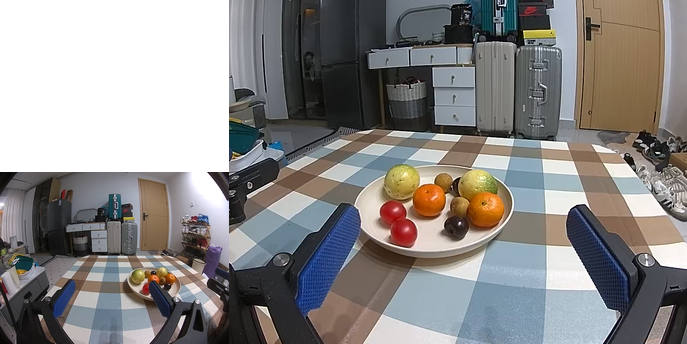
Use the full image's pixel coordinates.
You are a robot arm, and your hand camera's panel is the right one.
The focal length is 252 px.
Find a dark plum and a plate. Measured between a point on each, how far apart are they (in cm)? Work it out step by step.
Dark plum: pixel (456, 227), depth ≈ 25.7 cm
Plate: pixel (493, 234), depth ≈ 23.5 cm
Difference in the image plane ≈ 3.7 cm
Depth difference = 25.7 - 23.5 = 2.2 cm
Total distance = √(difference in the image plane² + depth difference²) = √(3.7² + 2.2²) = 4.3 cm
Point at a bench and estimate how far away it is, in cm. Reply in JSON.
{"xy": [533, 296], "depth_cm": 18.5}
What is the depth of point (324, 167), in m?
0.444
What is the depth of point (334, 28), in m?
2.023
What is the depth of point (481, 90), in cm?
190.8
